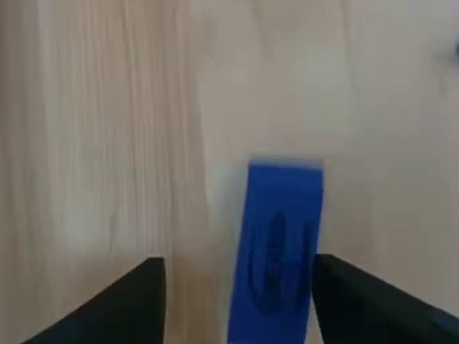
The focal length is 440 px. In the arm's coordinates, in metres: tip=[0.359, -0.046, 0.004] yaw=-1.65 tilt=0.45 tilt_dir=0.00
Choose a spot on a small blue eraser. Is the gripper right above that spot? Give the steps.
Small blue eraser: at (277, 276)
Spot straight below the gripper: (237, 275)
Gap right in the picture ≈ 0.010 m
Gap up in the picture ≈ 0.001 m
Picture right, in the arm's axes = (cos(yaw), sin(yaw)) = (cos(-1.65), sin(-1.65)) = (-0.079, -0.997)
Picture up, in the arm's axes = (-sin(yaw), cos(yaw)) = (0.997, -0.079)
Move = gap right × picture right + gap up × picture up = 0.010 × (-0.079, -0.997) + 0.001 × (0.997, -0.079) = (0.000, -0.010) m
Goal = tip + move = (0.359, -0.046) + (0.000, -0.010) = (0.359, -0.056) m
Length of the move = √(0.000² + (-0.010)²) = 0.010 m
Lined up (within 0.02 m)? 0.010 < 0.02, so yes
